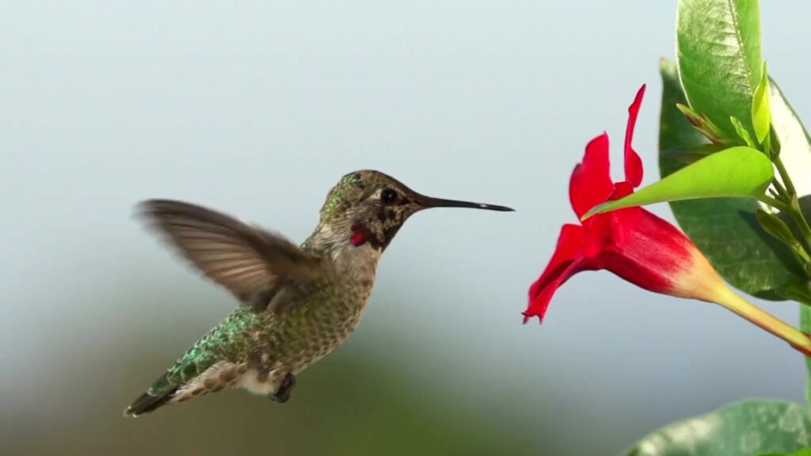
### Is the breadth of the glossy green leaf at (723, 215) smaller than 2 centimetres?
Nope

### Which is closest to the camera between the red flower at (619, 234) and the hummingbird at (279, 286)?
The red flower

### What's the distance from my viewpoint to the glossy green leaf at (723, 215)? A rough figure will do.
Around 37 centimetres

